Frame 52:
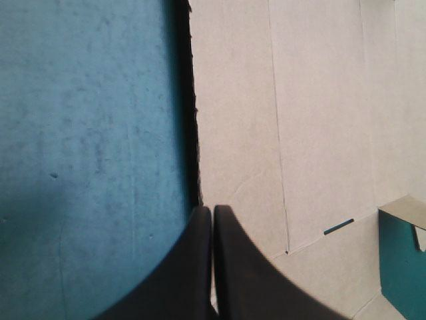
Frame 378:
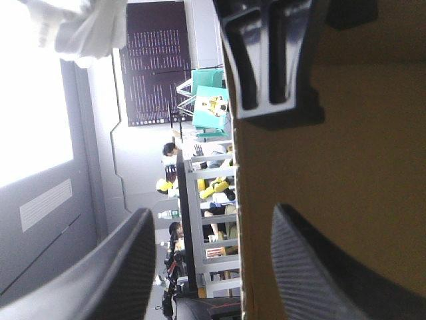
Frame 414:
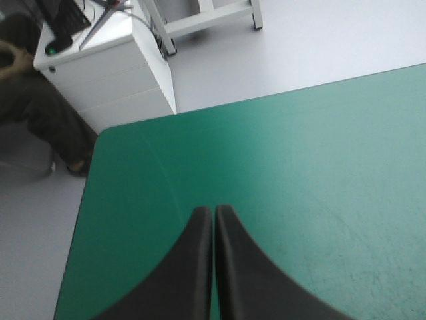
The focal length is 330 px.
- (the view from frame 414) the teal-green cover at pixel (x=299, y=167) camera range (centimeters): 49.6
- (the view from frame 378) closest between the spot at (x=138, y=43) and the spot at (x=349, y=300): spot at (x=349, y=300)
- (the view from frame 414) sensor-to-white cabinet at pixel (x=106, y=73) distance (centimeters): 130.3
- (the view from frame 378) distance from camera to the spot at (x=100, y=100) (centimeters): 514.2
